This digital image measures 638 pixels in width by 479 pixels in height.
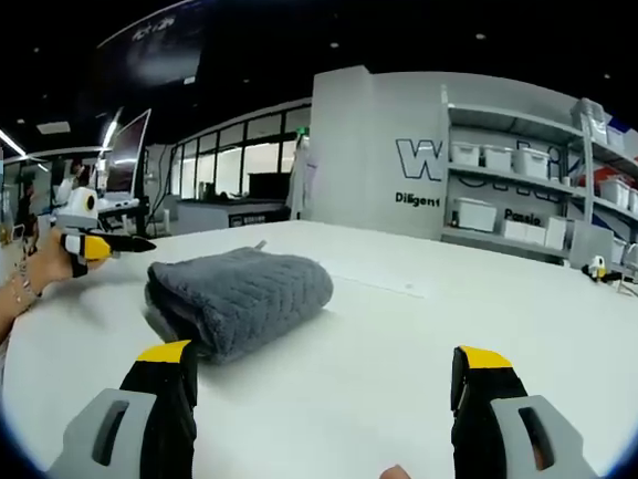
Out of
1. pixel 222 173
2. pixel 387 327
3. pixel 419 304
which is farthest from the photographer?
pixel 222 173

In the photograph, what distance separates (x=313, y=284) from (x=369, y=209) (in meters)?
2.546

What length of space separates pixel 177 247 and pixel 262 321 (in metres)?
0.502

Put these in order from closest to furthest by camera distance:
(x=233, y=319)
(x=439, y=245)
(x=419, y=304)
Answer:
(x=233, y=319)
(x=419, y=304)
(x=439, y=245)

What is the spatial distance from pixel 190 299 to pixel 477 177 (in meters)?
2.665

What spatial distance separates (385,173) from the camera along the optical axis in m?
2.553

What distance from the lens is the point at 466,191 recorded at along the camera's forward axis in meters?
2.110

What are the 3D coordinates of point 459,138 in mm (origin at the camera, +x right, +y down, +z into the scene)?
(1525, -1098, 2043)

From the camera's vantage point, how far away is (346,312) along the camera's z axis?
303 millimetres

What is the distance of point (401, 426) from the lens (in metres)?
0.122

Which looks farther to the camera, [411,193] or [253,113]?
[253,113]

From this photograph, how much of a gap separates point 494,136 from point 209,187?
3261 millimetres

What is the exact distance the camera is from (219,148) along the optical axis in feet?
15.749

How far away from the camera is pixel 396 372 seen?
185 mm

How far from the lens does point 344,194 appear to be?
2752 mm

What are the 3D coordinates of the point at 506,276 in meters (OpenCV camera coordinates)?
(0.492, 0.094, 0.461)

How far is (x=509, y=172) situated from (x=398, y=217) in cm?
136.7

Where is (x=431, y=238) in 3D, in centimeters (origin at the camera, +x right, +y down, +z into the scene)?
(124.9, -1.4, 238.7)

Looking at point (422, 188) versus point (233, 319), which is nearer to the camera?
point (233, 319)

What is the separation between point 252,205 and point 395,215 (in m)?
1.599

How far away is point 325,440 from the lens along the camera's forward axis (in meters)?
0.113

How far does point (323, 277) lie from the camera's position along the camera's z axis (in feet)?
0.903

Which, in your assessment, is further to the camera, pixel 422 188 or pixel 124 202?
pixel 422 188
